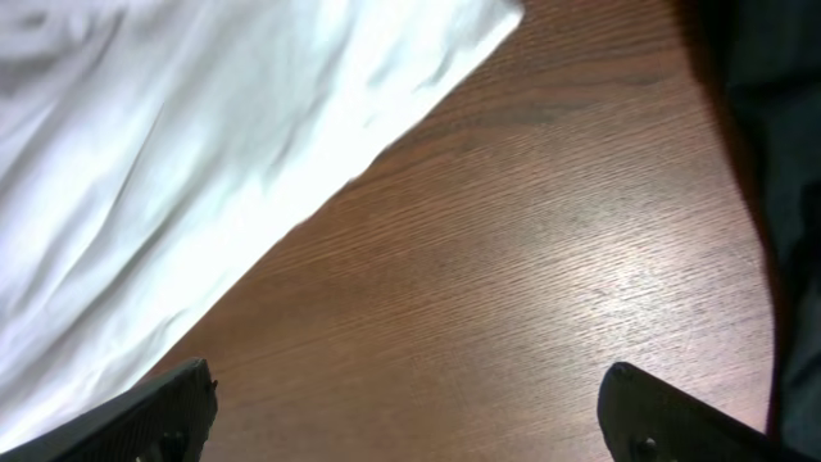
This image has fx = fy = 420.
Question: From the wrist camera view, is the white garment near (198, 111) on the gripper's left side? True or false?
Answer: true

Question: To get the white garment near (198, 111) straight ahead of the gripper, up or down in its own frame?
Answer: To aim directly at the white garment near (198, 111), the end effector must shift, in its own frame, up.

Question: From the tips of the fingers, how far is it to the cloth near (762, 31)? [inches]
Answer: The gap from the gripper tips to the cloth near (762, 31) is around 8.5 in.

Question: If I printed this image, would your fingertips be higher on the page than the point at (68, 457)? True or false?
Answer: True.

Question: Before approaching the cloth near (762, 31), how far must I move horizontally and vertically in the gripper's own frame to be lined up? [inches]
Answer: The alignment correction needed for the cloth near (762, 31) in the gripper's own frame is 6.1 in to the right and 3.0 in up.

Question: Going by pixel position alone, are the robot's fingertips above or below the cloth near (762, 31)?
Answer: In the image, the robot's fingertips are below the cloth near (762, 31).

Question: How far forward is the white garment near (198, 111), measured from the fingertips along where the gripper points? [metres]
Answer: Along the gripper's pointing direction, the white garment near (198, 111) lies ahead of the fingertips by 0.131 m.

